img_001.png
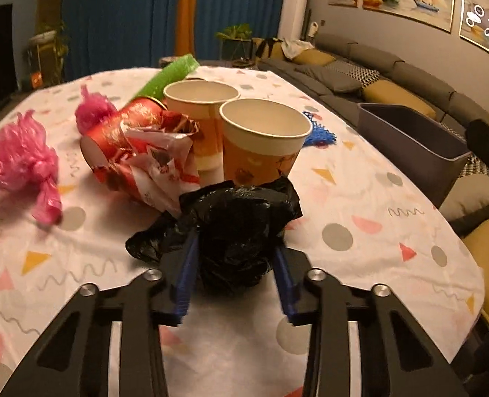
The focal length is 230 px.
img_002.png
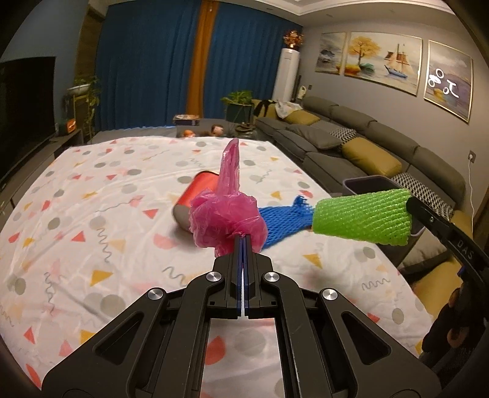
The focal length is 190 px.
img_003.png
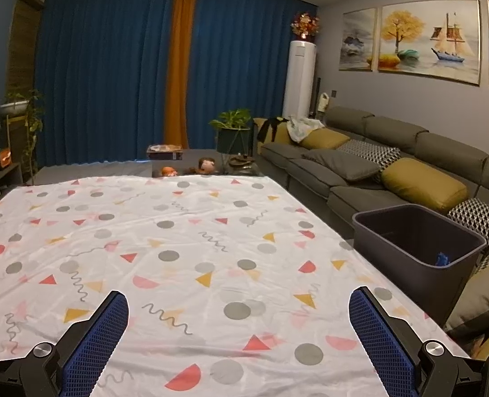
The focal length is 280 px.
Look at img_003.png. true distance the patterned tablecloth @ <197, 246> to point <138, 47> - 320 centimeters.
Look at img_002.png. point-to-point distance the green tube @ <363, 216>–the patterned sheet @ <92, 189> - 45 centimeters.
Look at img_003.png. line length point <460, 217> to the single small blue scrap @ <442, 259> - 116 centimeters.
